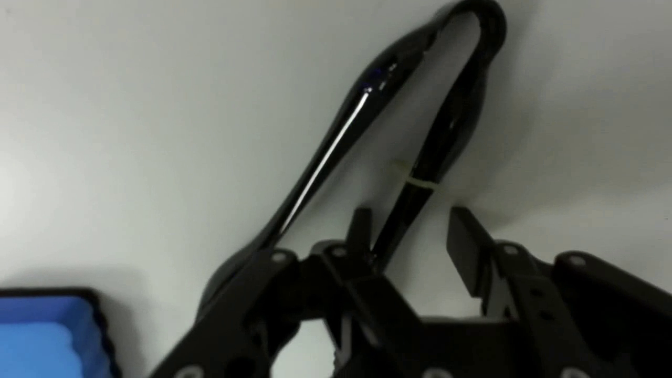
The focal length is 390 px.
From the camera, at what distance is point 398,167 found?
15.1 centimetres

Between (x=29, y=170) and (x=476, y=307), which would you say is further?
(x=476, y=307)

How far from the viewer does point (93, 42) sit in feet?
0.413

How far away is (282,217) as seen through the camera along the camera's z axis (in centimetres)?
15.5

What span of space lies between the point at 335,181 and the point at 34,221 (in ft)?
0.390

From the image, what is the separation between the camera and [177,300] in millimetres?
172

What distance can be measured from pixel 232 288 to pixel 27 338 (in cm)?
10.5

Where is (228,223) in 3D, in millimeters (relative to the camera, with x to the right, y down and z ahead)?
(-45, 14, 158)

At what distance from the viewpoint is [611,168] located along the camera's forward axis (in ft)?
0.521

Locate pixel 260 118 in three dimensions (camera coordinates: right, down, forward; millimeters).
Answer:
(-28, -26, 140)

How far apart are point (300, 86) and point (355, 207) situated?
2.10 inches

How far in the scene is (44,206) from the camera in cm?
14.9

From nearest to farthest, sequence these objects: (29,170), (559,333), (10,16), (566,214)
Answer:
(559,333), (10,16), (29,170), (566,214)

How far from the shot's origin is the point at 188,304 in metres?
0.173

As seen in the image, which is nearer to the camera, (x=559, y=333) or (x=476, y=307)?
(x=559, y=333)

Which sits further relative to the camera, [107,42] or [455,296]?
[455,296]

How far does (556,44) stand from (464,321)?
0.104 meters

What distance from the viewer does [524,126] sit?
0.488 feet

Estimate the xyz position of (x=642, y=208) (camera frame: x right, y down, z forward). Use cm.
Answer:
(13.3, 0.8, 16.8)

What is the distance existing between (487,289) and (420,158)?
52mm

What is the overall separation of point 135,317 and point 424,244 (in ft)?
0.441

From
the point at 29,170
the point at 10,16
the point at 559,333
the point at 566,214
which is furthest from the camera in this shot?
the point at 566,214

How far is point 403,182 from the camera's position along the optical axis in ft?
0.509
